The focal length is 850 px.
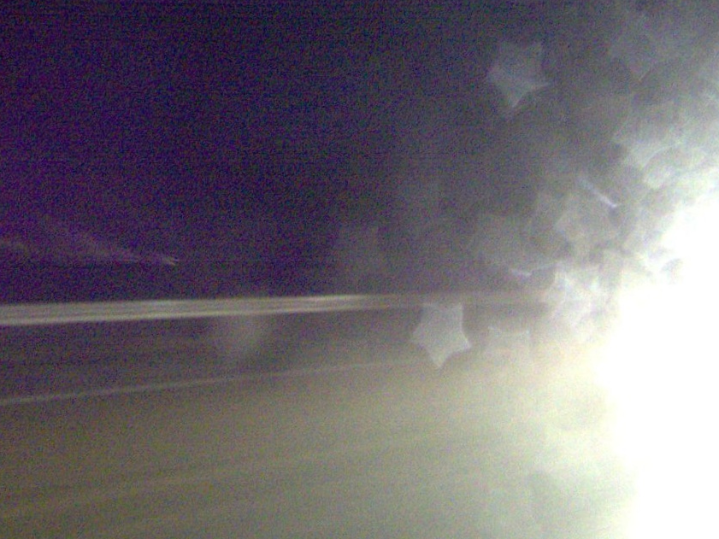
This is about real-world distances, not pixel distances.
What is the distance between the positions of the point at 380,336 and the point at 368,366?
426 centimetres

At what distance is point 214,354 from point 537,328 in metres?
7.23

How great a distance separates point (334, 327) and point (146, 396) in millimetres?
7626

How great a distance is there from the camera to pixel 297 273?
26922 millimetres

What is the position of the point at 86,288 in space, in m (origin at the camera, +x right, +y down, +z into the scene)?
(-6.24, 0.41, 19.36)

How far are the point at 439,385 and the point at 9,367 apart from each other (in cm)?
578

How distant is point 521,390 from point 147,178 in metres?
14.4

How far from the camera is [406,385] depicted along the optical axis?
32.8 ft

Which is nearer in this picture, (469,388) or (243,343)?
(469,388)

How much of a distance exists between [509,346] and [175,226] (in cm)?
1378

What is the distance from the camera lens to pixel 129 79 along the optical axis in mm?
20822

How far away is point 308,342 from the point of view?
15818 mm

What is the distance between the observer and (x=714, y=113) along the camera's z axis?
247 centimetres

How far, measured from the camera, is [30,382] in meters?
9.77

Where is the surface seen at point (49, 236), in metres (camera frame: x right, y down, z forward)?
(-7.65, -0.79, 20.80)

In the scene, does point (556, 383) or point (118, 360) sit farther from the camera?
point (118, 360)

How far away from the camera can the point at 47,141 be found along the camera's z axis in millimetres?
21574

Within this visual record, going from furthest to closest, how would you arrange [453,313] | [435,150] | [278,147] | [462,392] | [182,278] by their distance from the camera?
[278,147] → [182,278] → [453,313] → [462,392] → [435,150]

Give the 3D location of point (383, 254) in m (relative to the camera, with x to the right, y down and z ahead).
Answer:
(0.85, -0.50, 30.56)

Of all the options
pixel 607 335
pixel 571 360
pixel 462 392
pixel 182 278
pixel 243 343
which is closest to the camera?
pixel 462 392

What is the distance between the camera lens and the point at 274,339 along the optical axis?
50.9ft

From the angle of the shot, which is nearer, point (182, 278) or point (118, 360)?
point (118, 360)

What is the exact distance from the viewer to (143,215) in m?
25.8
